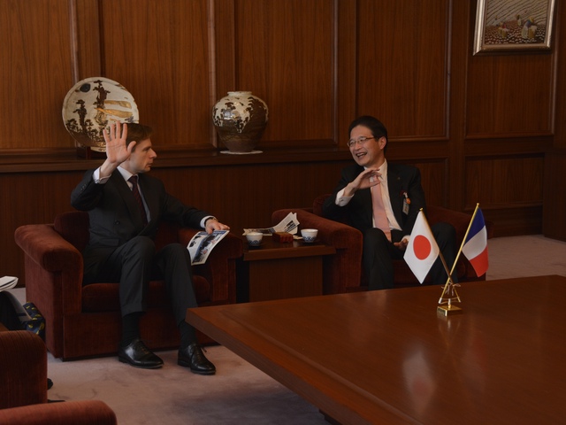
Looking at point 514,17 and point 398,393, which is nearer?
point 398,393

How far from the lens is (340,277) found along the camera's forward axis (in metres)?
4.73

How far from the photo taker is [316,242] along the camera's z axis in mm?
4789

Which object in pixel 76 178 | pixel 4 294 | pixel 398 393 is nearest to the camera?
pixel 398 393

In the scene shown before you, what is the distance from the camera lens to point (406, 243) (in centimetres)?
482

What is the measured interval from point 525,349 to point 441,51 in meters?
4.93

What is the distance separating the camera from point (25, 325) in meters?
3.94

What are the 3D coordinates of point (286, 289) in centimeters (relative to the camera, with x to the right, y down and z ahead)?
(2, 42, 470)

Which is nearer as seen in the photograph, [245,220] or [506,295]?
[506,295]

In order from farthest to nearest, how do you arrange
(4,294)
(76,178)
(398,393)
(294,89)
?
1. (294,89)
2. (76,178)
3. (4,294)
4. (398,393)

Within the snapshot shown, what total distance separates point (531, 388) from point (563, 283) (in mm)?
1584

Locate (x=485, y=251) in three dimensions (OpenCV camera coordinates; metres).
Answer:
(0.82, 0.16, 3.49)

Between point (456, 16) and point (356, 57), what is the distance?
1014mm

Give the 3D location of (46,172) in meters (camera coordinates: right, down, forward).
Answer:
(-1.58, -0.27, 5.77)

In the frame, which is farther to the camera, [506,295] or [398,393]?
[506,295]

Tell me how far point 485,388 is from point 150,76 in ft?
14.7

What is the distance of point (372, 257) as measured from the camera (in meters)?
4.66

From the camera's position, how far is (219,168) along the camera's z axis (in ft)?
20.5

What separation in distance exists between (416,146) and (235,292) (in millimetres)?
3323

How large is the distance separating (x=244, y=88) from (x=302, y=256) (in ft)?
7.90

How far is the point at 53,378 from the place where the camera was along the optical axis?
3963 millimetres

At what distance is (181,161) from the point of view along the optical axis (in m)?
6.10

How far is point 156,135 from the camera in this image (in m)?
6.53
